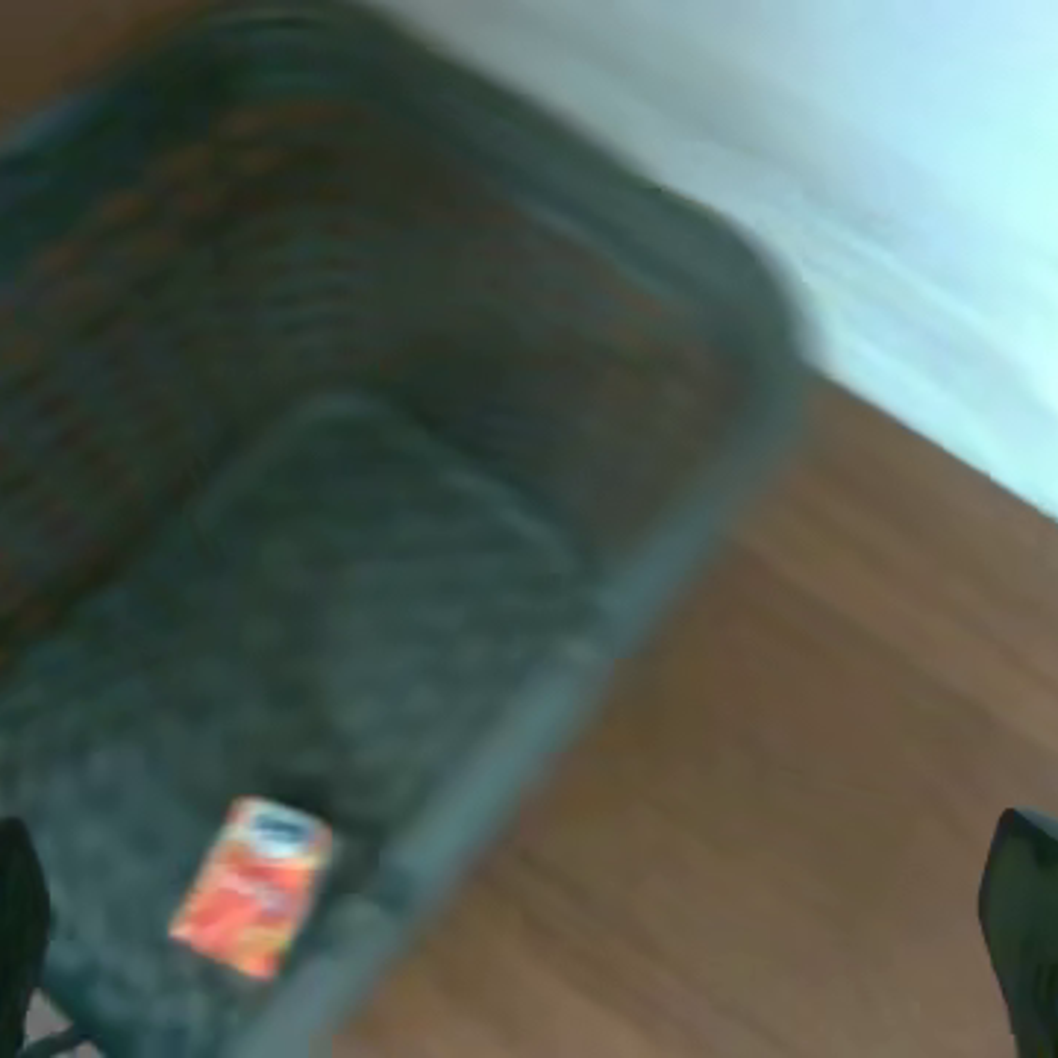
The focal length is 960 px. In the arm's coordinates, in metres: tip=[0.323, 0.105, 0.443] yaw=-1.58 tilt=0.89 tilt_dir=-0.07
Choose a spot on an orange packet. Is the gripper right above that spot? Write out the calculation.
Orange packet: at (260, 880)
Going straight down, the gripper lands at: (451, 952)
Gap right in the image ≈ -0.094 m
Gap up in the image ≈ 0.031 m
Image right, in the arm's axes = (cos(yaw), sin(yaw)) = (cos(-1.58), sin(-1.58)) = (-0.009, -1.000)
Image up, in the arm's axes = (-sin(yaw), cos(yaw)) = (1.000, -0.009)
Move = gap right × image right + gap up × image up = -0.094 × (-0.009, -1.000) + 0.031 × (1.000, -0.009) = (0.032, 0.094) m
New position = tip + move = (0.323, 0.105) + (0.032, 0.094) = (0.355, 0.199) m
Length of the move = √(0.032² + 0.094²) = 0.099 m
Lined up (within 0.02 m)? 0.099 ≥ 0.02, so no
